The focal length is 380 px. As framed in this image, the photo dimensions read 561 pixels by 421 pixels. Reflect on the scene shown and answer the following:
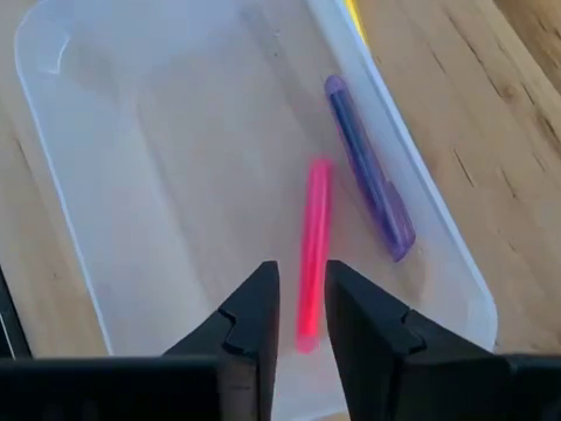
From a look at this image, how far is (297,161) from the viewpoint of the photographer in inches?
7.38

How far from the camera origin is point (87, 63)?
0.607ft

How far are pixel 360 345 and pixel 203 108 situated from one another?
0.529 ft

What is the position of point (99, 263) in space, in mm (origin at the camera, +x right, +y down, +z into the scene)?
(-72, 21, 148)

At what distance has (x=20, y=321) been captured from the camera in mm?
235

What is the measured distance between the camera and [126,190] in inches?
7.43

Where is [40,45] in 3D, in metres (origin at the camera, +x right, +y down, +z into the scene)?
(-0.106, -0.073, 0.162)

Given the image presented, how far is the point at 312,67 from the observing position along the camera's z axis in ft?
0.615

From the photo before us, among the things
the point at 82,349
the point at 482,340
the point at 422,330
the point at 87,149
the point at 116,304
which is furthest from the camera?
the point at 82,349

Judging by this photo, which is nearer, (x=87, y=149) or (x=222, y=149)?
(x=87, y=149)

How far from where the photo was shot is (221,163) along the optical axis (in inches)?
7.82

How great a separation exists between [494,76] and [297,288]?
0.129m

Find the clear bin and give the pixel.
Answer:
[63, 211]

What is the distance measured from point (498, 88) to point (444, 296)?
93 mm

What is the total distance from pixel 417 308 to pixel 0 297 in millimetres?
250

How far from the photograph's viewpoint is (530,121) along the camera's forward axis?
162 millimetres

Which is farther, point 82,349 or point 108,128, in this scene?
point 82,349

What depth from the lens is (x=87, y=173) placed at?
0.164 meters
